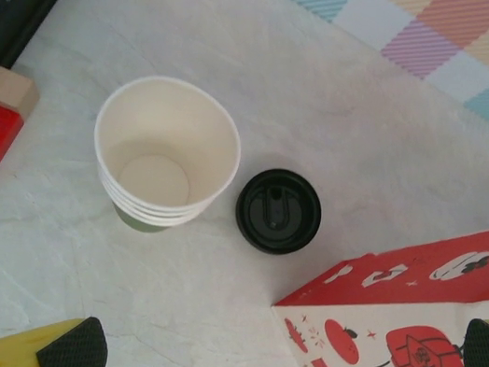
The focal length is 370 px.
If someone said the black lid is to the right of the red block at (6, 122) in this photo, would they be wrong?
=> no
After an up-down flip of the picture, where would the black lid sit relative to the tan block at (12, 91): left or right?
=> right
